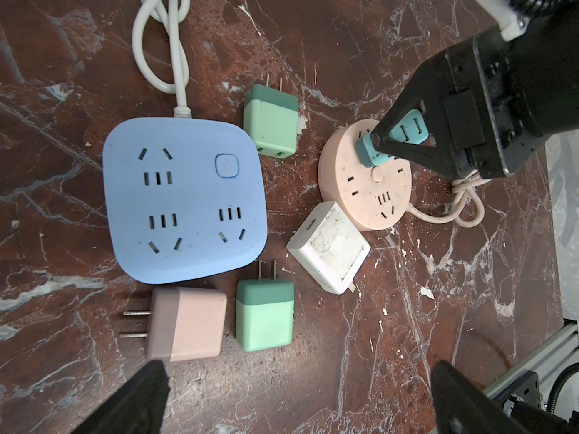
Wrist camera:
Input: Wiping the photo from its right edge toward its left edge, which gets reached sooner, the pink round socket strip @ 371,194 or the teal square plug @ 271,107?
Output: the pink round socket strip
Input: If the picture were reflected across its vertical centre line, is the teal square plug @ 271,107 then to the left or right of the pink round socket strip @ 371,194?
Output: right
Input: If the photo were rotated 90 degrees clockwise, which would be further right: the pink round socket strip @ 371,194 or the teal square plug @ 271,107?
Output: the teal square plug
